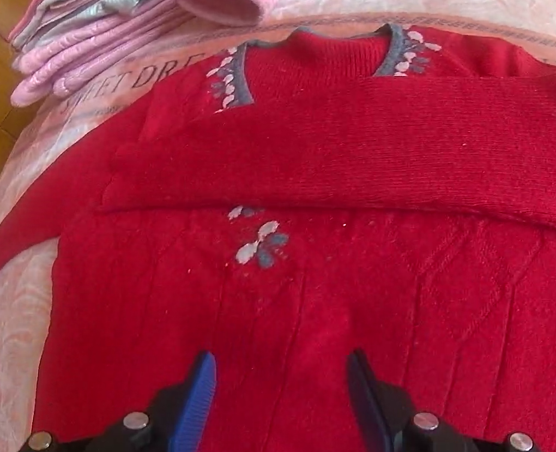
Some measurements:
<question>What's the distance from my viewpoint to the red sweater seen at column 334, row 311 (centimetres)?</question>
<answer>16.4 cm</answer>
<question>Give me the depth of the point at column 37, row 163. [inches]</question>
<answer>16.5 in</answer>
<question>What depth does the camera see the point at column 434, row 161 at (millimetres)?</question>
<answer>177 mm</answer>
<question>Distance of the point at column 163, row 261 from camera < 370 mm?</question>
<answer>Yes</answer>
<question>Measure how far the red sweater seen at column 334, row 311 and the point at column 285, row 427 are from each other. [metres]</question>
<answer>0.065 m</answer>
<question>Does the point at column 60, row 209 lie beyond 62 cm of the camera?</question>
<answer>No</answer>
